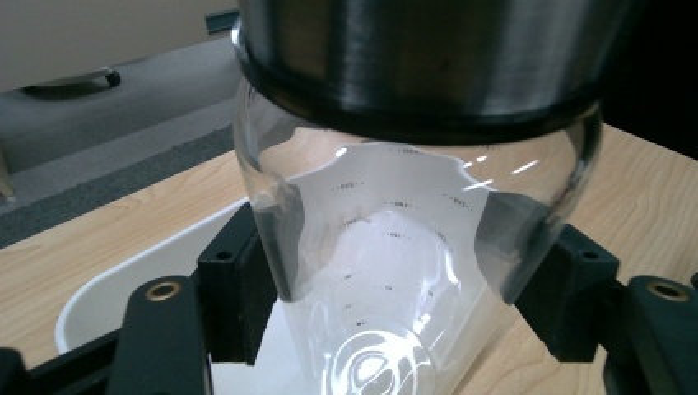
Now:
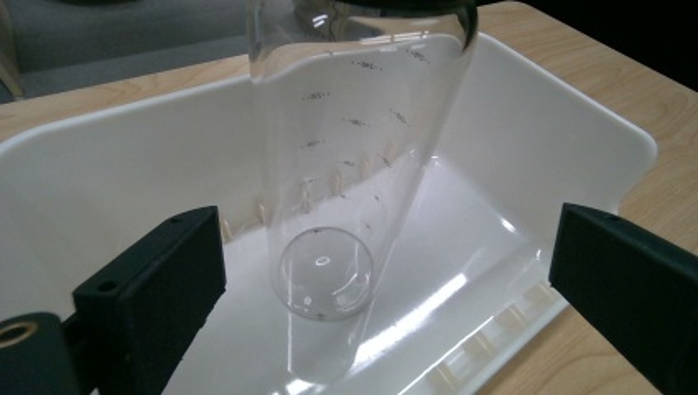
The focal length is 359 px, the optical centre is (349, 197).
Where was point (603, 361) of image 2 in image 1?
[533, 369]
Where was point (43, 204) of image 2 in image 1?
[100, 330]
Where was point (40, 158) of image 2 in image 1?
[96, 299]
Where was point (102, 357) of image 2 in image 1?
on the gripper
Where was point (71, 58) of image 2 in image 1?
[57, 151]
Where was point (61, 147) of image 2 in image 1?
[109, 288]
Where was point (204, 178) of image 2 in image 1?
hidden
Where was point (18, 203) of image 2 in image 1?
[86, 334]
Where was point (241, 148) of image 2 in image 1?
hidden
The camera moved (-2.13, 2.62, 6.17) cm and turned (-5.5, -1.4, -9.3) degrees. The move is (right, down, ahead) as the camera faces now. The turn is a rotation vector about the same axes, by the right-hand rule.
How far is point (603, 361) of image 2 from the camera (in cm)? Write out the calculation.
In image 1: (533, 369)
Lens distortion: small
Corrected for the turn = (533, 369) rotated by (5.5, 1.4, 9.3) degrees = (509, 357)
Shift in x = 509 − 603 = -94 px
Pixels from centre = 509 − 349 = 160 px
Depth = (focal length × move right − pixels from centre × move ahead) / shift = (359 × (-2.13) − 160 × 6.17) / (-94) = (-764.67 − 987.2) / (-94) = -1751.87 / (-94) = 18.6 cm
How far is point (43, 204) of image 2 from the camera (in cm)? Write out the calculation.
In image 1: (100, 330)
Lens distortion: small
Corrected for the turn = (100, 330) rotated by (5.5, 1.4, 9.3) degrees = (104, 251)
Shift in x = 104 − 43 = 61 px
Pixels from centre = 104 − 349 = -245 px
Depth = (focal length × move right − pixels from centre × move ahead) / shift = (359 × (-2.13) − (-245) × 6.17) / 61 = (-764.67 − (-1511.65)) / 61 = 746.98 / 61 = 12.2 cm
